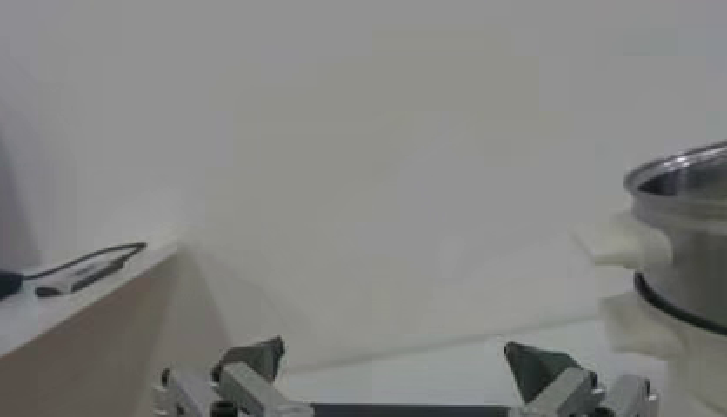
how far between point (294, 291) and point (653, 330)
Answer in centimeters. No need to be exact. Tell me briefly.
=> They're about 47 cm apart.
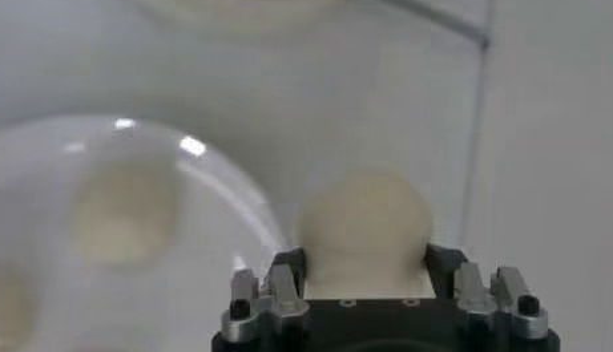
how far between point (128, 150) and point (592, 307)
Answer in centimeters. No need to be exact. Tell me briefly.
=> They're about 61 cm apart.
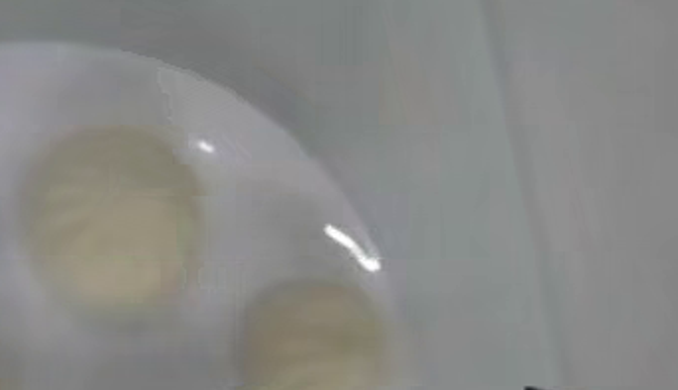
how far between point (512, 337) and point (50, 303)
Answer in centimeters. No need to be exact. Tell me briefly.
=> They're about 32 cm apart.
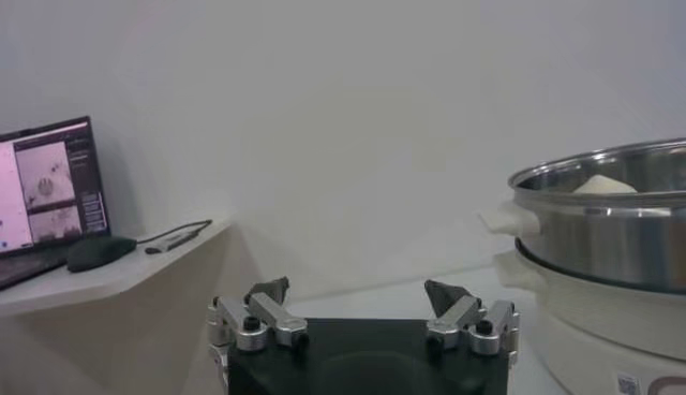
how far between point (548, 344) and point (57, 75)
Answer in centimeters. No need to be exact. Tell me briefly.
=> They're about 99 cm apart.
